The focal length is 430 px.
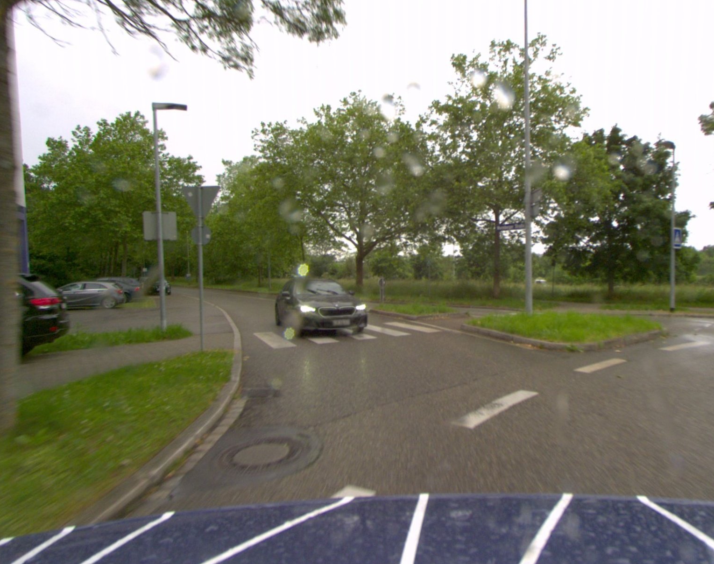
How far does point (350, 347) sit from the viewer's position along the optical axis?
10100mm

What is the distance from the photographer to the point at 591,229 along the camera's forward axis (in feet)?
71.0

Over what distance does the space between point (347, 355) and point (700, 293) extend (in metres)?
20.6

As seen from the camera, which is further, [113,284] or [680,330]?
[113,284]

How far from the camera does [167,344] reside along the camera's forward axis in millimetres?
11673

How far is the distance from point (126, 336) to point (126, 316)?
8469 millimetres

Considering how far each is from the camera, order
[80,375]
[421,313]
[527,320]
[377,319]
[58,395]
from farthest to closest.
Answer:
[377,319], [421,313], [527,320], [80,375], [58,395]

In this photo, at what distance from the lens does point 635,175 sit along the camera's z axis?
80.2ft

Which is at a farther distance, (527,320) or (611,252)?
(611,252)

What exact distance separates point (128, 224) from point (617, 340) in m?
34.2

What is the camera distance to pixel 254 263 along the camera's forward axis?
6170 centimetres

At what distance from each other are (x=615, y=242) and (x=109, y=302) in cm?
2668

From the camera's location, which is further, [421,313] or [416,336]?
[421,313]

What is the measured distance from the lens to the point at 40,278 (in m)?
46.2

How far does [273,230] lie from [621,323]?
33.0 metres

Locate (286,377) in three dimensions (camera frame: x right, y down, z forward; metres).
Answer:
(-1.07, 1.57, 7.28)

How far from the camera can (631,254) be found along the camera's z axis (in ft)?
69.4

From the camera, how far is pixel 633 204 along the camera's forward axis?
65.7 ft

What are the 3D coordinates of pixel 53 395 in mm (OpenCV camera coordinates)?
(-4014, 1549, 6554)

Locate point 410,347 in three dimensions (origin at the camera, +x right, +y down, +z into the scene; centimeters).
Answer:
(131, 151, 979)

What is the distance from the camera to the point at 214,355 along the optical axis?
9.20m

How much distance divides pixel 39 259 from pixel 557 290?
47036 mm

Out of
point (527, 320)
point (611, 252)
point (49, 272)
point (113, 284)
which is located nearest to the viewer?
point (527, 320)
